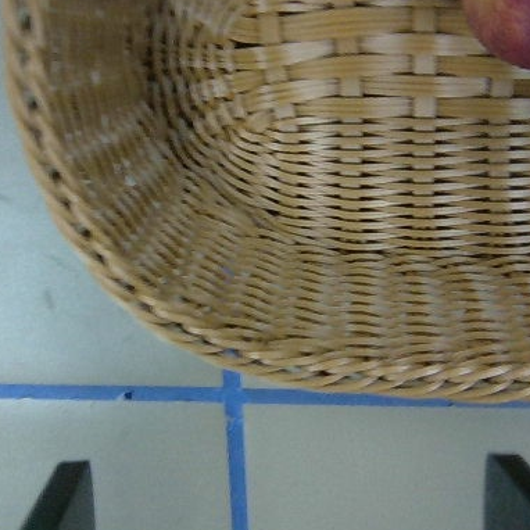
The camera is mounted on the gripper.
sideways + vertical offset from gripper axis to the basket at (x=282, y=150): Right 7 mm, up 83 mm.
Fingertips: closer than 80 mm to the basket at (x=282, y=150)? No.
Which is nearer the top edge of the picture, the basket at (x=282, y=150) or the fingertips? The basket at (x=282, y=150).
